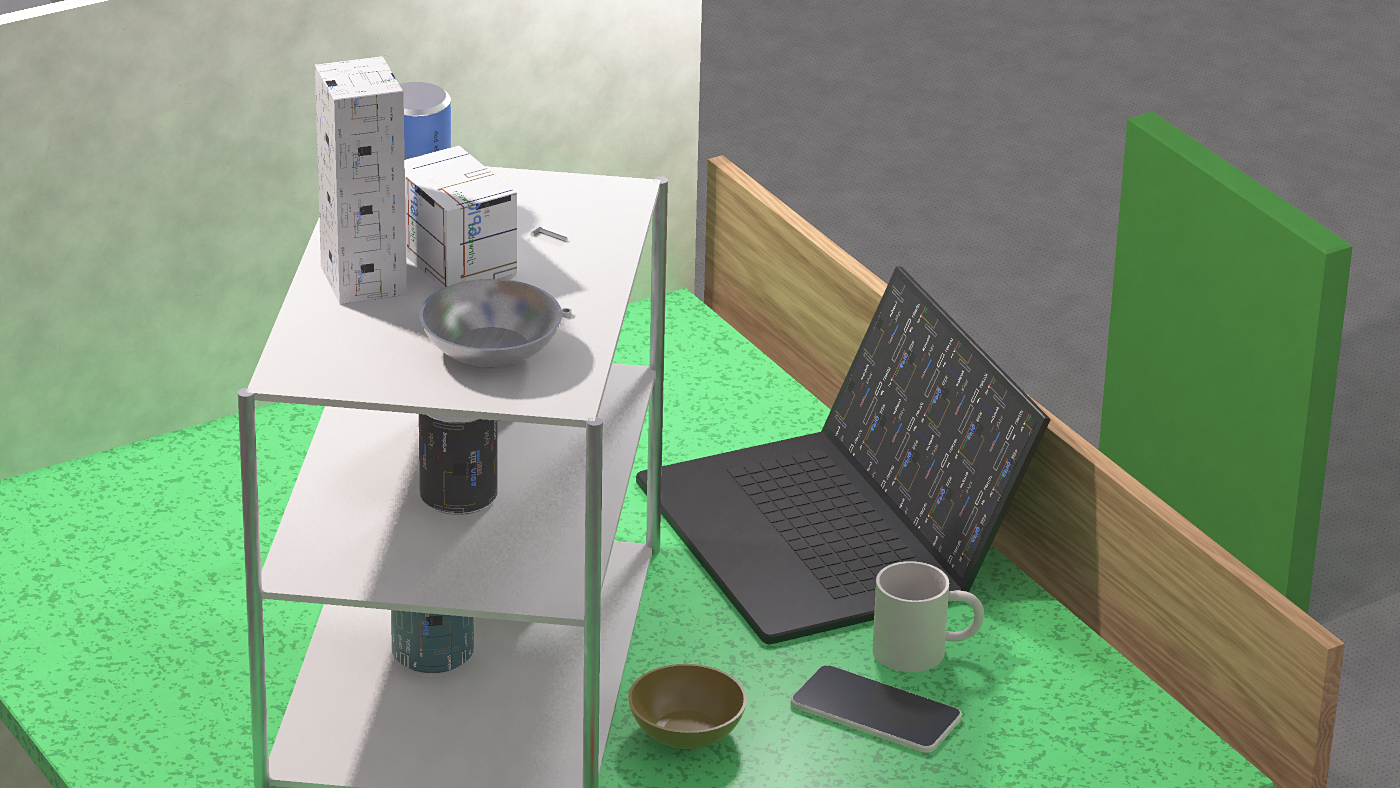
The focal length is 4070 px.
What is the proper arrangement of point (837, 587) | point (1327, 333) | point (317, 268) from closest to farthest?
point (317, 268) < point (837, 587) < point (1327, 333)

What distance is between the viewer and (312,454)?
12.913 feet

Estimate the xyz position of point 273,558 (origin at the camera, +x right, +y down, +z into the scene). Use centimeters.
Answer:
(-39.6, 15.3, 377.9)

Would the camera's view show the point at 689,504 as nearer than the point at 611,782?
No

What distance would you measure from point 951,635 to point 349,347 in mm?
726

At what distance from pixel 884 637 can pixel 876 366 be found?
40.6cm

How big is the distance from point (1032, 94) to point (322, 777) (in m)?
3.60

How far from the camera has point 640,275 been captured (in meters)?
4.63

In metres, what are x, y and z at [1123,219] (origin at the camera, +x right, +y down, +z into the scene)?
(0.607, -0.250, 5.833)

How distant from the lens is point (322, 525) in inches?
150.75

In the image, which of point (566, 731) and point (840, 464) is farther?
point (840, 464)

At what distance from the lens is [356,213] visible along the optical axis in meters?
3.71

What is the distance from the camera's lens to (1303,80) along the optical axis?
7.27m

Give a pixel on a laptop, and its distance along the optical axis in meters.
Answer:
(864,478), 4.312 meters

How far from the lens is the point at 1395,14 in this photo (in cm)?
751.3

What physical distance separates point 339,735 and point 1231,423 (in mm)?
2147

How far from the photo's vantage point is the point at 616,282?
12.487 feet

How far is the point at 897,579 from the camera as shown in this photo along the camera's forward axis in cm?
405.3
